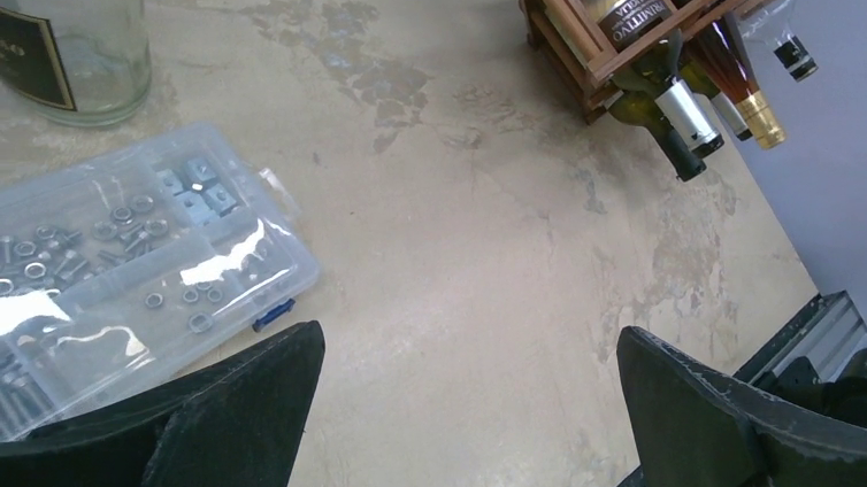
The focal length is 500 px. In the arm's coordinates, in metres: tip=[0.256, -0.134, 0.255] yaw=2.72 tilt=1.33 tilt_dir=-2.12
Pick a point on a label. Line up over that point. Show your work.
Label: at (31, 70)
Spot straight below the gripper: (316, 425)
Error right in the image: about -0.198 m
Error up in the image: about 0.172 m
Image right, in the arm's axes = (cos(yaw), sin(yaw)) = (cos(2.72), sin(2.72)) = (-0.912, 0.409)
Image up, in the arm's axes = (-sin(yaw), cos(yaw)) = (-0.409, -0.912)
Move = error right * image right + error up * image up = -0.198 * (-0.912, 0.409) + 0.172 * (-0.409, -0.912) = (0.110, -0.238) m
Target = tip + move = (0.256, -0.134) + (0.110, -0.238) = (0.366, -0.372) m
Length of the move = sqrt(0.110^2 + (-0.238)^2) = 0.262 m
Lined up to begin with (within 0.02 m)? 0.262 >= 0.02, so no
